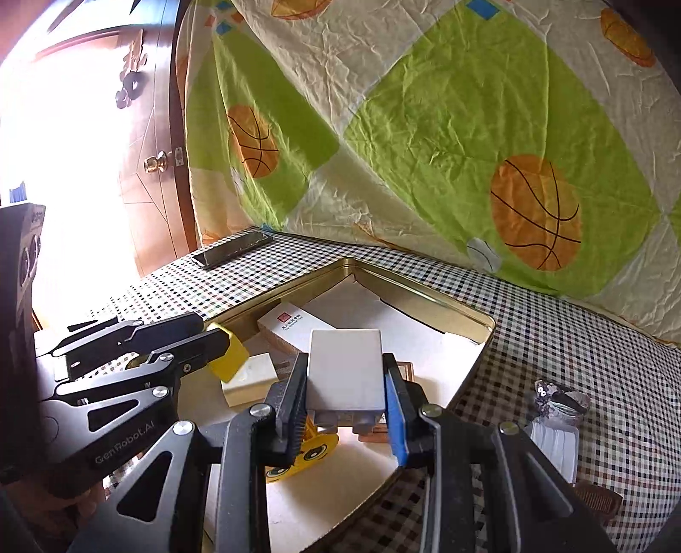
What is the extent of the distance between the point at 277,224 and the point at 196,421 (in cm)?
41.9

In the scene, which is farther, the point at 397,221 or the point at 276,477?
the point at 397,221

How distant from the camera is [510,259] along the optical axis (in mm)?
334

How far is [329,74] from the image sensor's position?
308 mm

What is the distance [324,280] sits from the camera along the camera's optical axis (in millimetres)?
316

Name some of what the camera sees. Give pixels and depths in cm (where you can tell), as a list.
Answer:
- cream block [249,379]: 19.1 cm
- clear container [553,426]
- brown comb [596,506]
- white box [345,366]: 10.5 cm

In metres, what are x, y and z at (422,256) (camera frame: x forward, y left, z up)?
(0.435, -0.136, 0.063)

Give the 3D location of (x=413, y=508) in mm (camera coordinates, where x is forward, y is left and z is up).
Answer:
(125, -47, -143)

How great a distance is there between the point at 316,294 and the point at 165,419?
0.243 meters

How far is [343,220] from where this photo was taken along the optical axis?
45.9 cm

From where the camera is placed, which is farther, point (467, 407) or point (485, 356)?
point (485, 356)

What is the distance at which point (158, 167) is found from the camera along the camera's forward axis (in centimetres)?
54.6

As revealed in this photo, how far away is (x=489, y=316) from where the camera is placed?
0.715 ft

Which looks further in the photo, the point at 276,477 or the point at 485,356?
the point at 485,356

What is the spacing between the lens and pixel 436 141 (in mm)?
299

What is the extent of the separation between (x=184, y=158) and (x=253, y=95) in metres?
0.310

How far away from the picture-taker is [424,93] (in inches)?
10.55

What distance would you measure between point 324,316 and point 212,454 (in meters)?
0.232
